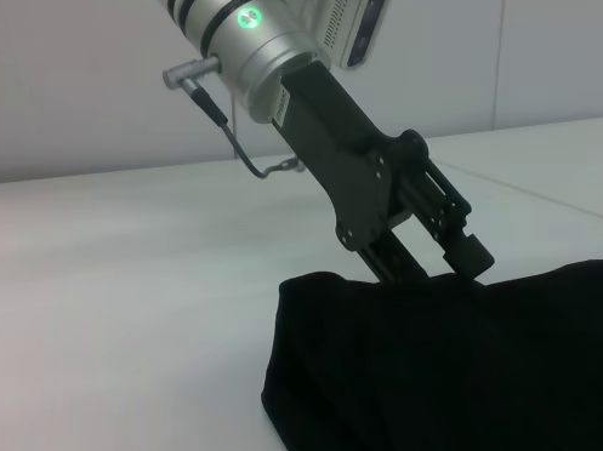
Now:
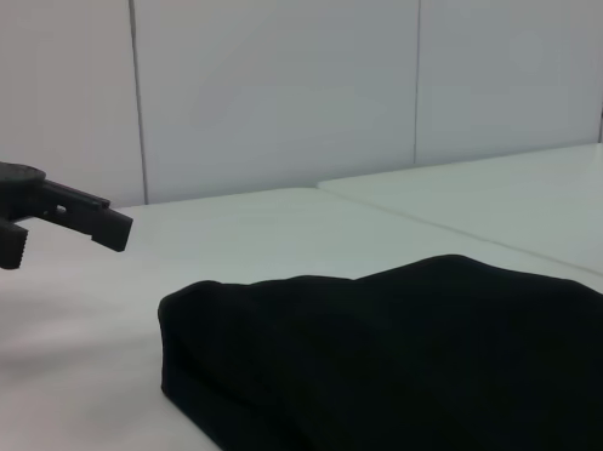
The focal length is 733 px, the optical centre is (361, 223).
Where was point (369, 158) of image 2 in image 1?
[449, 117]
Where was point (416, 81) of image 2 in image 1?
[500, 42]
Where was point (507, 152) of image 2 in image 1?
[590, 115]
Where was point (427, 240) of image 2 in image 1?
[503, 200]
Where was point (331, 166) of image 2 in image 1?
[412, 125]
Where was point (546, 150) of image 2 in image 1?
out of view
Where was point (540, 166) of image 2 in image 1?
out of view
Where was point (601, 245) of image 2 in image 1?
out of view
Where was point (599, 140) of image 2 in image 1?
out of view
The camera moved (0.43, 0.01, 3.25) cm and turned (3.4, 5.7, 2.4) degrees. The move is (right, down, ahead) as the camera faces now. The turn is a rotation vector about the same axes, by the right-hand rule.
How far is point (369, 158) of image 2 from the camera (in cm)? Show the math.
Same point in image 1: (449, 117)
Lens distortion: small
Without the rotation = (449, 117) rotated by (-3.4, -5.7, -2.4) degrees = (372, 160)
Disparity in x = 372 - 369 = 3 px, too small to triangulate
Estimated depth ≈ 101.4 cm
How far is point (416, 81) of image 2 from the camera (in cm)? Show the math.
Same point in image 1: (500, 42)
Lens distortion: small
Without the rotation = (500, 42) rotated by (-3.4, -5.7, -2.4) degrees = (418, 86)
Disparity in y = 86 - 81 = 5 px, too small to triangulate
Estimated depth ≈ 102.9 cm
